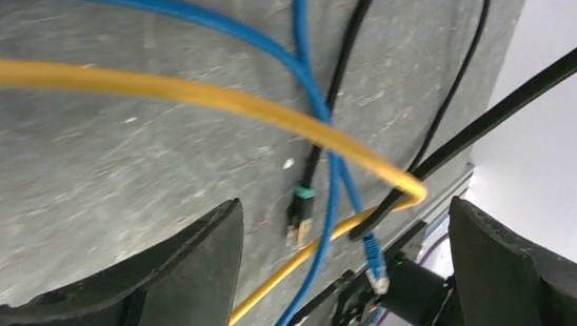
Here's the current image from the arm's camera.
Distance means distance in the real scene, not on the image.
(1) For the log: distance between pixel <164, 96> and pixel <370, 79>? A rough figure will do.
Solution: 7 in
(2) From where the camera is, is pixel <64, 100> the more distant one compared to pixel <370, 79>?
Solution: nope
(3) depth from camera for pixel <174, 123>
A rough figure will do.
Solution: 7 in
